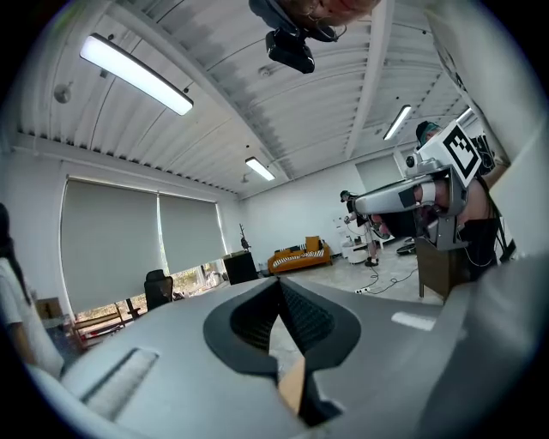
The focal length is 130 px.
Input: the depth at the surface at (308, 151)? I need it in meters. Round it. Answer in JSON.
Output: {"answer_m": 2.78}
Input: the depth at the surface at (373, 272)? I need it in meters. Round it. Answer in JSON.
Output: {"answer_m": 1.88}
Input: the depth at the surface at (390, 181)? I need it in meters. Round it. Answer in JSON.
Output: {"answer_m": 3.04}
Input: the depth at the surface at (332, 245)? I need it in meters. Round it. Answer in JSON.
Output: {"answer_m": 3.48}
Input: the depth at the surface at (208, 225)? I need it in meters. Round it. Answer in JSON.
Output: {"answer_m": 3.07}
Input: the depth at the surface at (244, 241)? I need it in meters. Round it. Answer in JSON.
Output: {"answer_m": 3.36}
